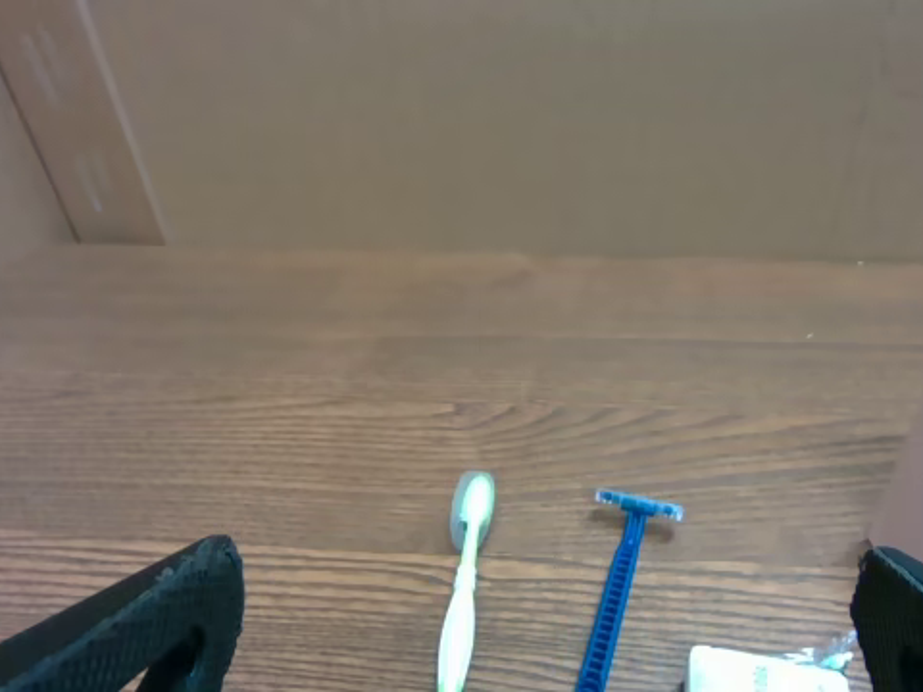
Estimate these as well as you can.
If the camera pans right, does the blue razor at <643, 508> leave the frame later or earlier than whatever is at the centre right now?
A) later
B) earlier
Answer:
A
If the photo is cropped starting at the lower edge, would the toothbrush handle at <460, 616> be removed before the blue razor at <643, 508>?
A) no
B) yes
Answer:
B
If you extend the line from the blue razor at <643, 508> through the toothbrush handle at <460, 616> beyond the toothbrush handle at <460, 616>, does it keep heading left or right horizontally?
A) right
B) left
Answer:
B
